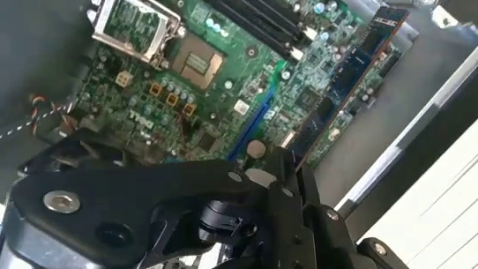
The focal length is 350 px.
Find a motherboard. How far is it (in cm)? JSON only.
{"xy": [231, 66], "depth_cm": 33.5}
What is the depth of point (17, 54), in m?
0.237
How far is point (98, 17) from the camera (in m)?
0.294
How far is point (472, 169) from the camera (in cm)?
39.9
